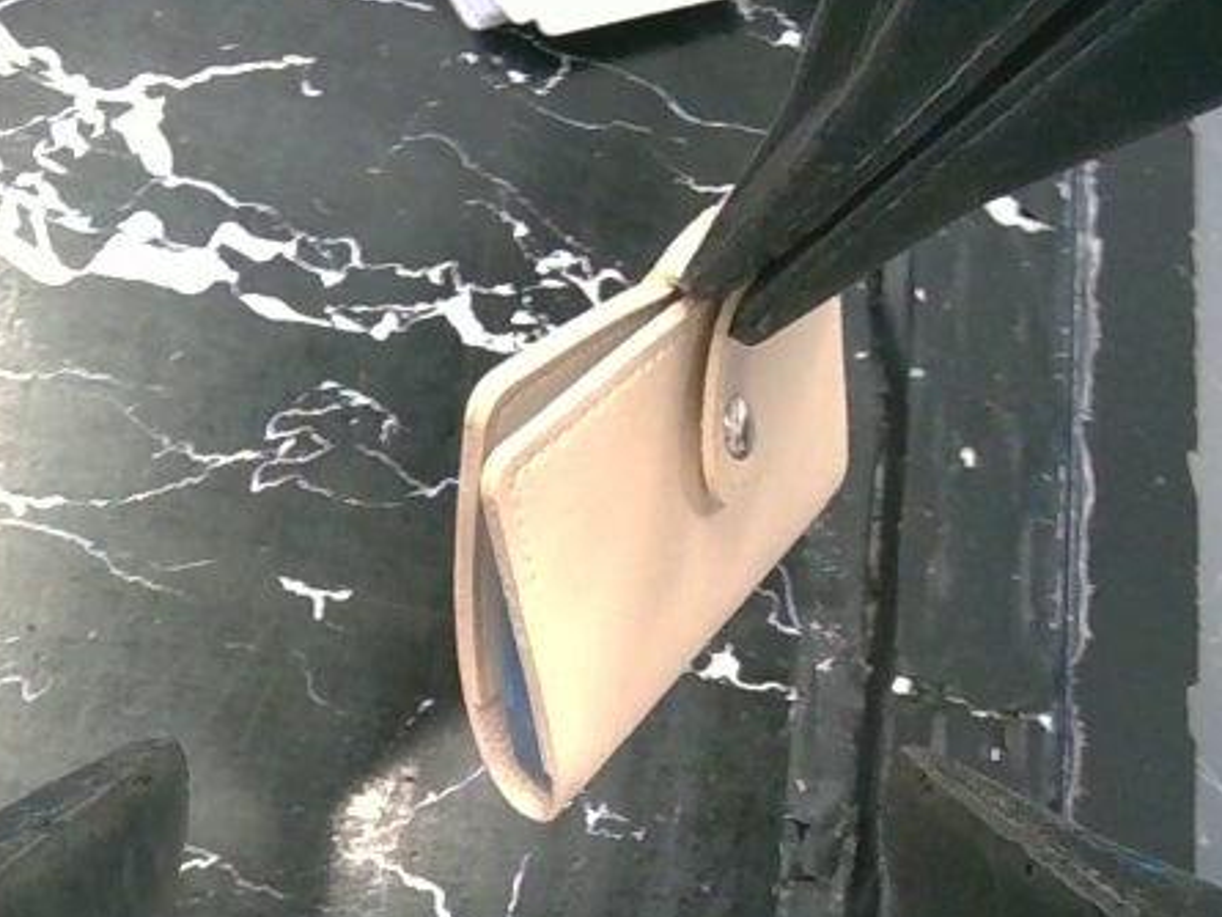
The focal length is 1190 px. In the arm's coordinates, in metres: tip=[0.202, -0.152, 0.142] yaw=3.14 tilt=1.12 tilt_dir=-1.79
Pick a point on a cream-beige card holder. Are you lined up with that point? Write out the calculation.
Cream-beige card holder: at (652, 432)
Going straight down, the gripper lands at: (300, 817)
Error right in the image: about 0.021 m
Error up in the image: about 0.050 m
Image right, in the arm's axes = (cos(yaw), sin(yaw)) = (cos(3.14), sin(3.14)) = (-1.000, 0.002)
Image up, in the arm's axes = (-sin(yaw), cos(yaw)) = (-0.002, -1.000)
Move = error right * image right + error up * image up = 0.021 * (-1.000, 0.002) + 0.050 * (-0.002, -1.000) = (-0.021, -0.050) m
New position = tip + move = (0.202, -0.152) + (-0.021, -0.050) = (0.181, -0.202) m
Length of the move = sqrt((-0.021)^2 + (-0.050)^2) = 0.054 m
Lined up (within 0.02 m)? 0.054 >= 0.02, so no
